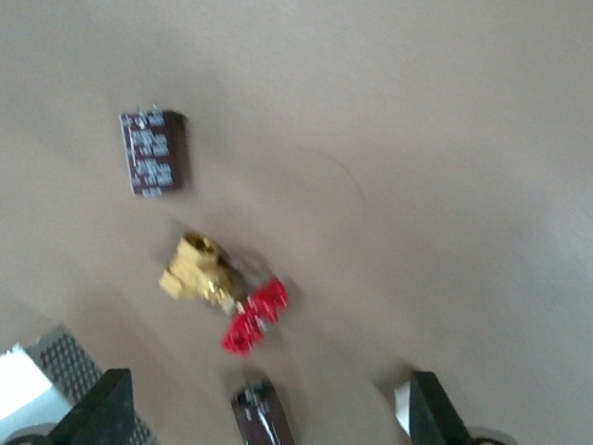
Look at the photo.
do i go right to grab the dark maroon capacitor located at [263, 424]? True or false?

false

How far is it, along the gripper's heading, from the fingertips to the dark maroon capacitor located at [263, 424] in cm?

12.9 cm

Does pointing the jaws straight at the dark maroon capacitor located at [263, 424] require an upward or a downward shift in the gripper camera image?

down

